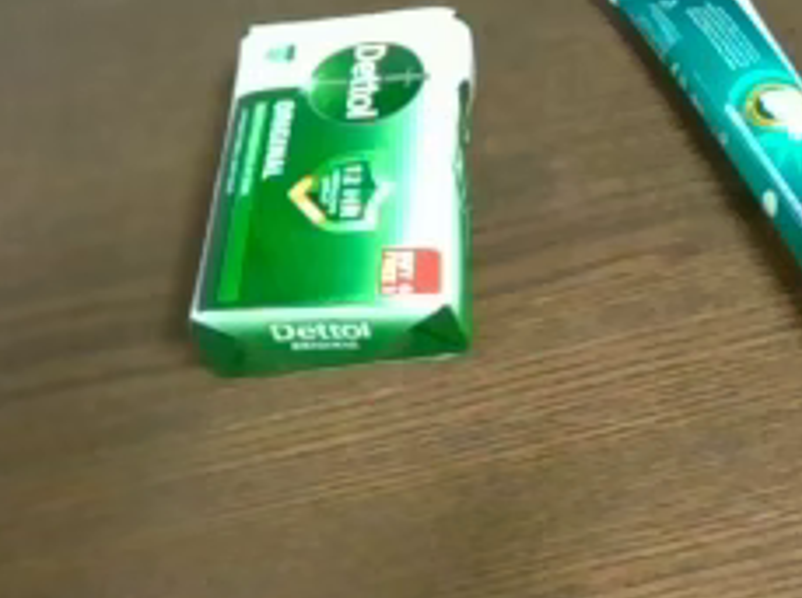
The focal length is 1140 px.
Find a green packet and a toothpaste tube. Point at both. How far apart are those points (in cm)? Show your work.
Green packet: at (327, 288), depth: about 23.7 cm
Toothpaste tube: at (688, 5), depth: about 29.3 cm
Difference across the image: about 11.1 cm
Depth difference = 29.3 - 23.7 = 5.6 cm
Total distance = sqrt(difference across the image^2 + depth difference^2) = sqrt(11.1^2 + 5.6^2) = 12.4 cm
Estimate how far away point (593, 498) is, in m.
0.232
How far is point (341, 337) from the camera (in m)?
0.244
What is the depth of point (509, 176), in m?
0.283
